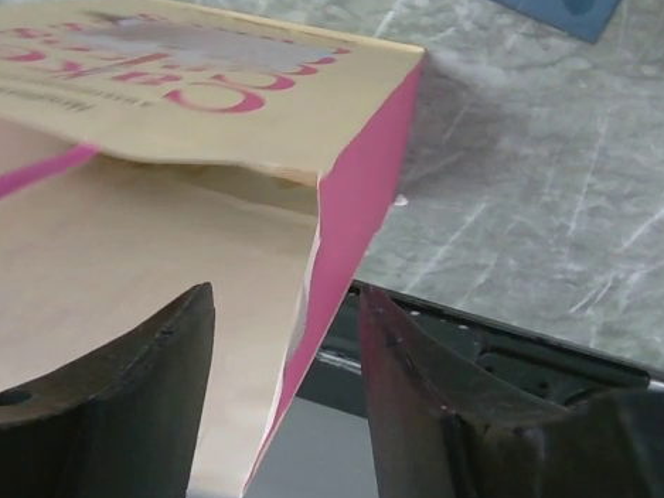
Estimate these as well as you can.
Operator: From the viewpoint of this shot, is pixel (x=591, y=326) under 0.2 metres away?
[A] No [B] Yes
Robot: [A] No
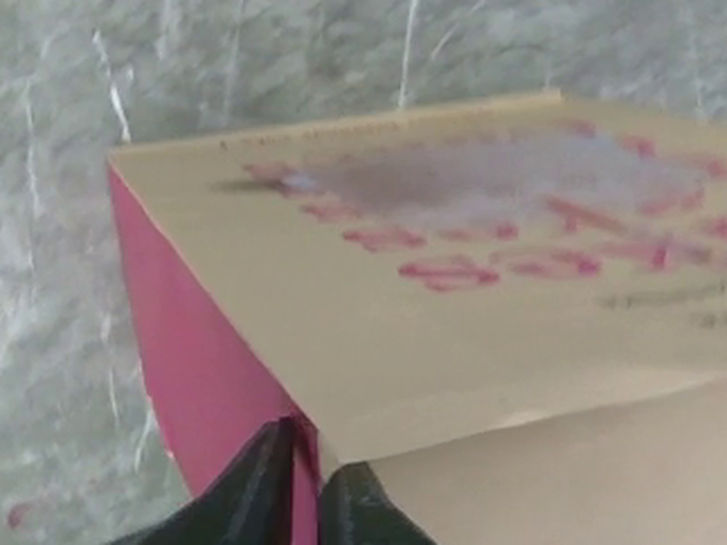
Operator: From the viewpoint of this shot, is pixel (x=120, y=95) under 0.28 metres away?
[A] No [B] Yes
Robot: [A] No
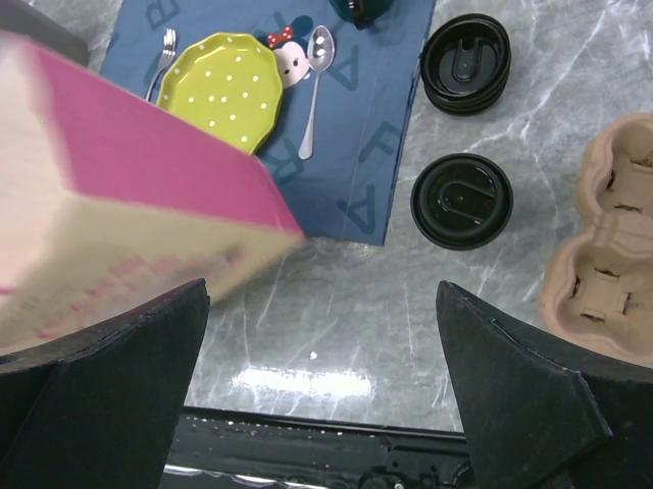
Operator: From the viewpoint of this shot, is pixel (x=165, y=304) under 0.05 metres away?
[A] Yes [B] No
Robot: [B] No
